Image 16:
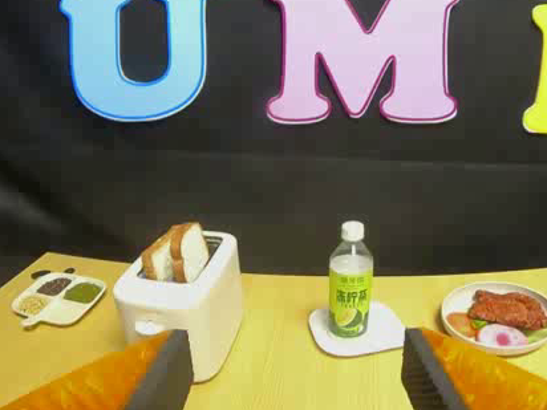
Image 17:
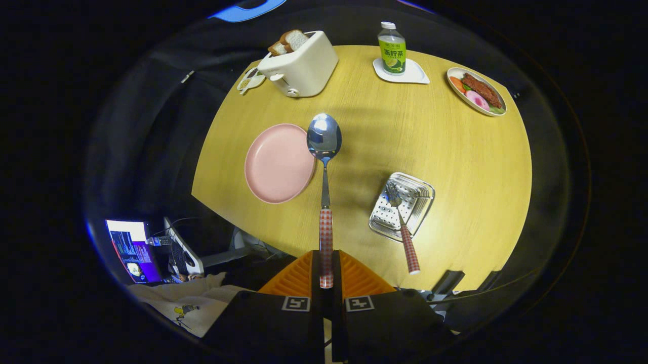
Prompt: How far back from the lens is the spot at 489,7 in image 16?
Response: about 67.1cm

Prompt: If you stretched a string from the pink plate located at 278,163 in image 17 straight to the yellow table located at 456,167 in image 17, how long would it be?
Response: about 40.8cm

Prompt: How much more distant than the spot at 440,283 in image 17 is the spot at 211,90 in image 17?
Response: about 41.6cm

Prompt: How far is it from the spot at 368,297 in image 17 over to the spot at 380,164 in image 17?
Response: about 29.6cm

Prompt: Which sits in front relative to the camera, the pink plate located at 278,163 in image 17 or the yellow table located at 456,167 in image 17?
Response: the yellow table

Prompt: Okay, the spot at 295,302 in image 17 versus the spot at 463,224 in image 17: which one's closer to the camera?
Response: the spot at 295,302 in image 17

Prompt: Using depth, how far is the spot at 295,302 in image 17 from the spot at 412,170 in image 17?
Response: about 31.8cm

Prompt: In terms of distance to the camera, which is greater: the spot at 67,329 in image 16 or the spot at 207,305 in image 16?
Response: the spot at 67,329 in image 16

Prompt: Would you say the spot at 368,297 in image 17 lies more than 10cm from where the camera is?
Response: no

